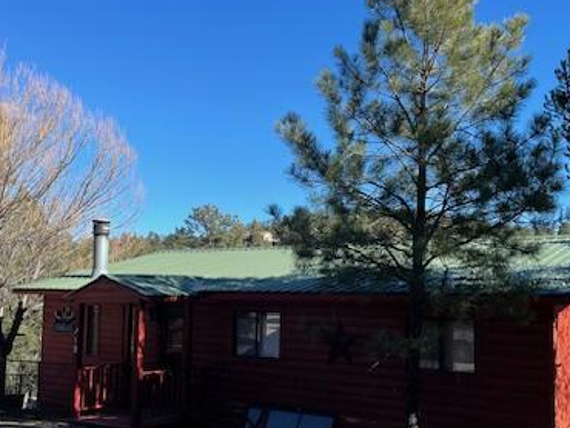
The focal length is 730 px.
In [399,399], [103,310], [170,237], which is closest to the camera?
[399,399]

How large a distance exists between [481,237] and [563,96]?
8.38 feet

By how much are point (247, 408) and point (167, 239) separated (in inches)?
2116

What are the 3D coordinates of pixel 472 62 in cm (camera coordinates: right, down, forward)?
(235, -189, 927)

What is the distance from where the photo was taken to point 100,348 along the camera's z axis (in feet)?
51.4

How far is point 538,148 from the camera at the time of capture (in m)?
8.88

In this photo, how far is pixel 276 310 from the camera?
1298cm

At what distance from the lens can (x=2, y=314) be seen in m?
16.5

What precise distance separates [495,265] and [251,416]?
5654 mm

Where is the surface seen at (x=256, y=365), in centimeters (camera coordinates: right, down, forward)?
(-52, 276, 1313)

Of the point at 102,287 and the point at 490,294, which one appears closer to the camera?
the point at 490,294

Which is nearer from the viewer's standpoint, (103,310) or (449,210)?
(449,210)

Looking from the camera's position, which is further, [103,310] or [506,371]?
[103,310]

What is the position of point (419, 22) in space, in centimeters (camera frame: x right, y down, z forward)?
(169, -240, 929)

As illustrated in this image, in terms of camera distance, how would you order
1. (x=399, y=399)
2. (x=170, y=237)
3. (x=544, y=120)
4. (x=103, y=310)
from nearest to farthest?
(x=544, y=120) < (x=399, y=399) < (x=103, y=310) < (x=170, y=237)

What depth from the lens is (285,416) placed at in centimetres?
1238

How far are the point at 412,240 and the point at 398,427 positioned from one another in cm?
345

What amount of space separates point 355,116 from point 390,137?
0.54 meters

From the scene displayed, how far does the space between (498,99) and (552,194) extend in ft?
4.59

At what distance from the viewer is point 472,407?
10646 mm

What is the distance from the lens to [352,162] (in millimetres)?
9327

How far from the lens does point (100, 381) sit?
46.6ft

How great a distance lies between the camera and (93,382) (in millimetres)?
14032
